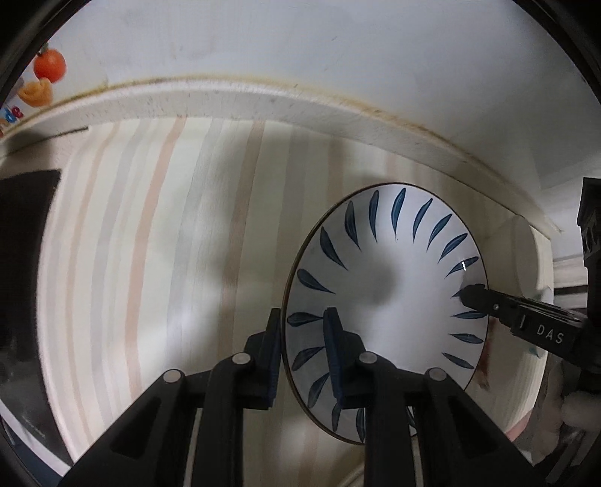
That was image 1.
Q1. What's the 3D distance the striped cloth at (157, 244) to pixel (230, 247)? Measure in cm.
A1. 6.8

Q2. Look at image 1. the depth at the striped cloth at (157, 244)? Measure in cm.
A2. 17.7

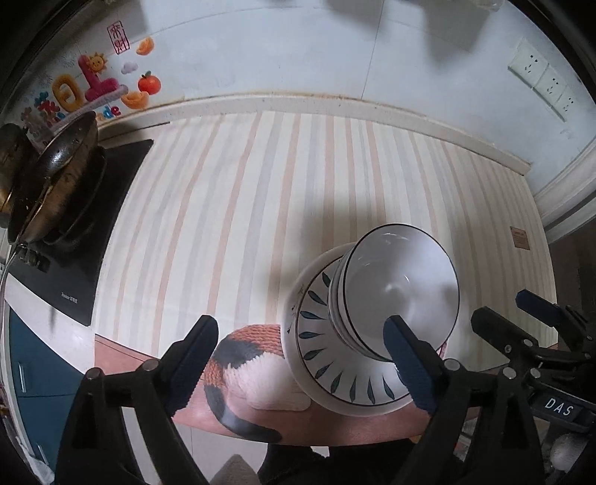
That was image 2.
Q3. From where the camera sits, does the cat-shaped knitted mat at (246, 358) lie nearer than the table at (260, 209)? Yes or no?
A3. Yes.

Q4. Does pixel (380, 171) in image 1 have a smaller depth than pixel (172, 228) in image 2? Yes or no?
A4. Yes.

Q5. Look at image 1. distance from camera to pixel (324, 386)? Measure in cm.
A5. 13.4

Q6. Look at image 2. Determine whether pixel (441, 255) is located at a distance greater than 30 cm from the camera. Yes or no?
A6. No.

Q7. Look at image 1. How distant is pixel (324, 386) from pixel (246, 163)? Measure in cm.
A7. 19.7

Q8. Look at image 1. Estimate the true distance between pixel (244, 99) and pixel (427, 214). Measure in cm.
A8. 20.4

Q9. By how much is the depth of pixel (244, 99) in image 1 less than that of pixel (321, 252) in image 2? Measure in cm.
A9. 12.3

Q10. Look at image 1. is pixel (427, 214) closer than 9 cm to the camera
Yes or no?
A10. No.

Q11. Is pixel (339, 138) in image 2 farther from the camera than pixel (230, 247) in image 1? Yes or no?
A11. Yes.

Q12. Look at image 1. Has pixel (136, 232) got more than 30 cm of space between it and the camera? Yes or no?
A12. No.

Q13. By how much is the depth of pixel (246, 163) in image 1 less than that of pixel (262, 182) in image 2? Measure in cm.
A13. 15.0

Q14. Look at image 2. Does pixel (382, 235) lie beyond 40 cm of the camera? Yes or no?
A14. No.

